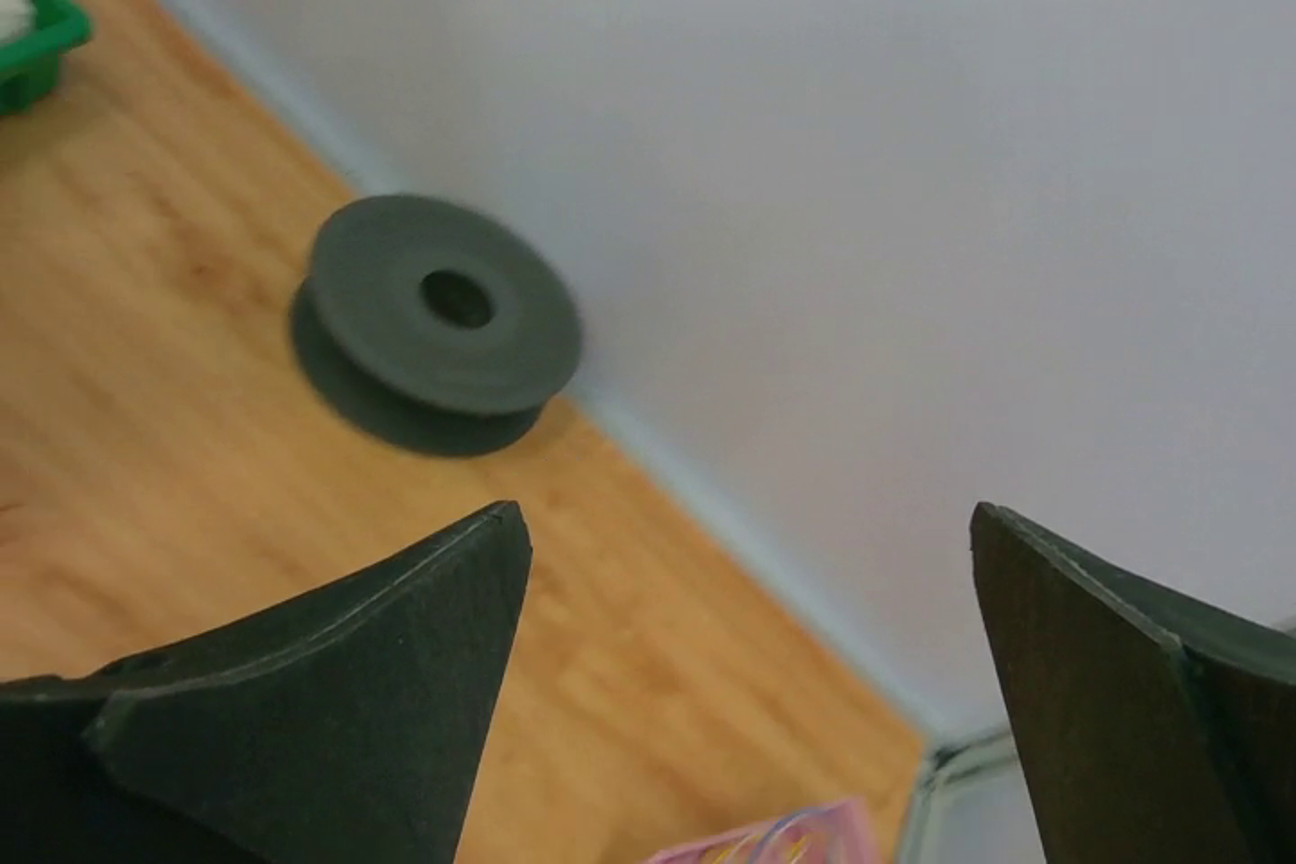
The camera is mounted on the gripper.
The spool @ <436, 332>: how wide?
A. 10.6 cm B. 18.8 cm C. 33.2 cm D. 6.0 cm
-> B
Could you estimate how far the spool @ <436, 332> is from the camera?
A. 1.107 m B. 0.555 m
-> B
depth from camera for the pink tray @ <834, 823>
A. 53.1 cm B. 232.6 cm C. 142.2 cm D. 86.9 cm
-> A
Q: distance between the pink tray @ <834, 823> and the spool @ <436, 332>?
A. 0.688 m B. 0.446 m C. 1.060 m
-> B
